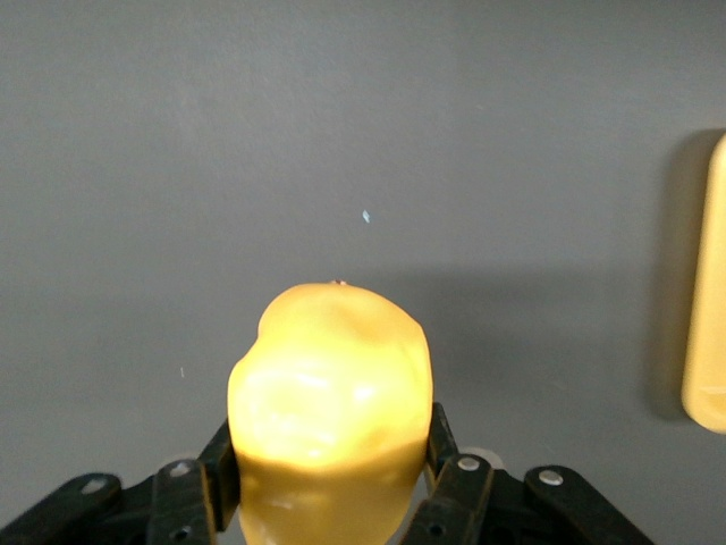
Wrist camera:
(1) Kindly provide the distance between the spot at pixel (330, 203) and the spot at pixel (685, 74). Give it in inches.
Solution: About 11.9 in.
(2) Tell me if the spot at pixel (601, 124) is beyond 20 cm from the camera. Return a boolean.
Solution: True
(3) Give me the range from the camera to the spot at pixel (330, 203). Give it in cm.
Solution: The spot at pixel (330, 203) sits about 36.9 cm away.
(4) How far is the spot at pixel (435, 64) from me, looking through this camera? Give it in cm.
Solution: 34.7 cm from the camera.
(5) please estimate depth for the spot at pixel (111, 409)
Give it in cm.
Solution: Estimated at 40.9 cm.
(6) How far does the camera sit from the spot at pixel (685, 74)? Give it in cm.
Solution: Somewhere near 34.8 cm.
